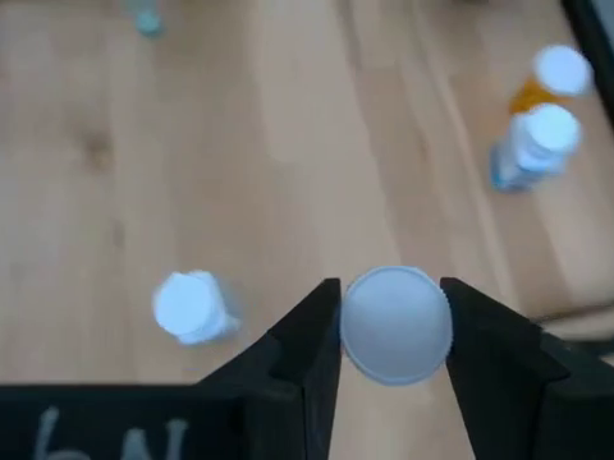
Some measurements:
Along the camera's viewing axis, the point at (189, 252) is 37.4 cm out.
distance from the point at (560, 139) to the point at (476, 308) is roughly 27.6 cm
The distance separating the point at (189, 252) and the point at (205, 394) is roughly 35.1 cm.
The real-world distance between the point at (173, 159) and the point at (415, 151) is approximately 22.6 cm.
The z-distance from the camera to the point at (205, 394) is 3.6 cm.
Comparing the point at (560, 139) and the point at (106, 107), the smaller distance from the camera belongs to the point at (560, 139).
The camera is separated from the point at (415, 151) by 38.7 cm.
